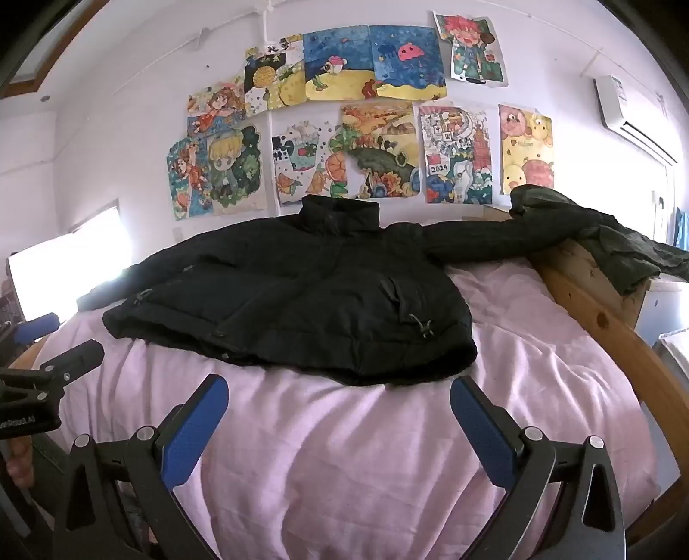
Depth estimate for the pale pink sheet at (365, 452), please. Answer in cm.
Around 17 cm
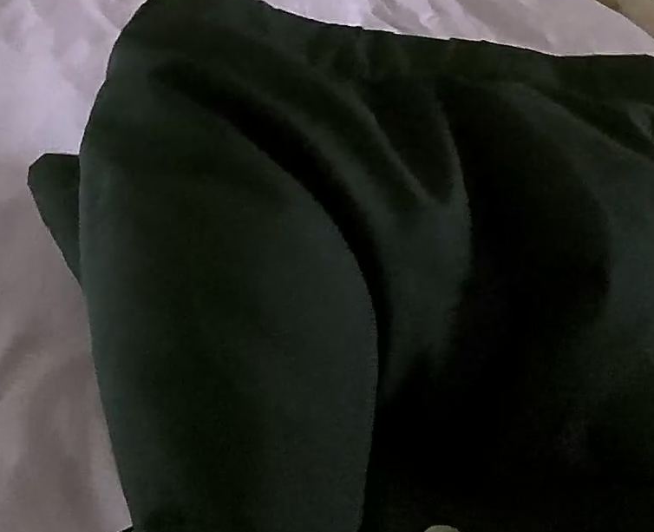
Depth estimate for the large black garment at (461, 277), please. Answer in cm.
Around 14 cm
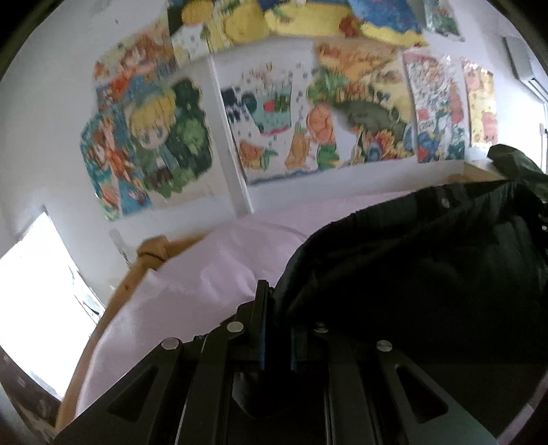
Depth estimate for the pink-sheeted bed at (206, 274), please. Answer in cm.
Around 37 cm
